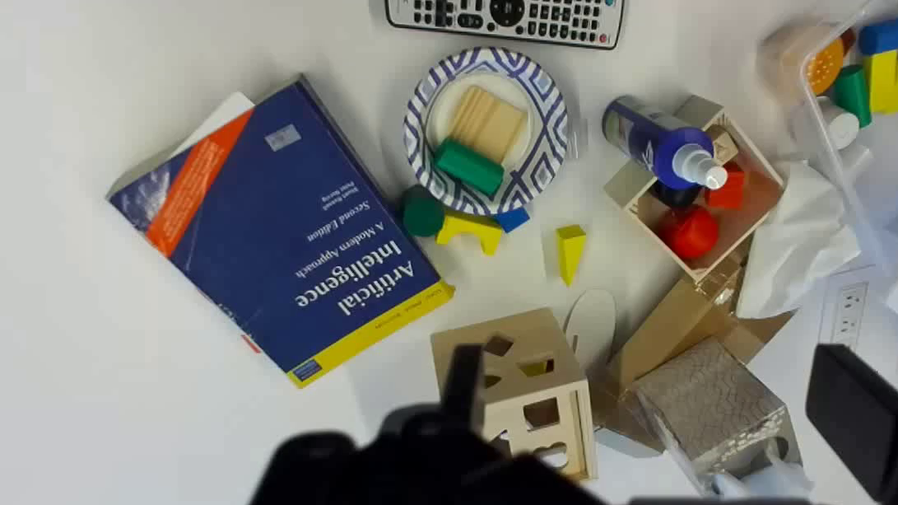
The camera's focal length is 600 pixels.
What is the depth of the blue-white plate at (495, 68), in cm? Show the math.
Real size: about 14.8 cm
Opposite edges: (486, 48), (486, 215)
Apparent size = 215 - 48 = 167 px
Distance from the camera = focal length * real size / apparent size = 600 * 14.8 / 167 = 53.2 cm
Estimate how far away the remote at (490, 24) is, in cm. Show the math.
Real size: about 19.9 cm
Opposite edges: (393, 24), (620, 24)
Apparent size = 620 - 393 = 227 px
Distance from the camera = focal length * real size / apparent size = 600 * 19.9 / 227 = 52.6 cm
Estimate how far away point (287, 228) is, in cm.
53.3
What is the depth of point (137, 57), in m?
0.48
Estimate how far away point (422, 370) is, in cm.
69.0
